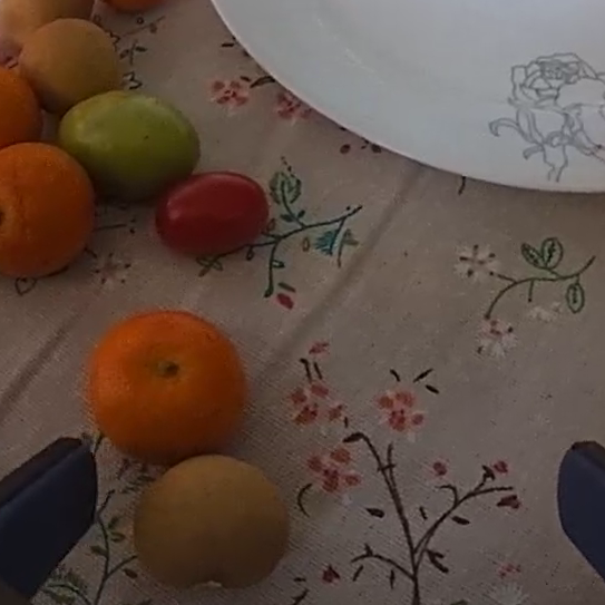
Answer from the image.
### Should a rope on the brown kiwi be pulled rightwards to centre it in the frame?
yes

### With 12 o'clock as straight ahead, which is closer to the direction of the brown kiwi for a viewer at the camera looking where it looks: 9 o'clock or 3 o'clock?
9 o'clock

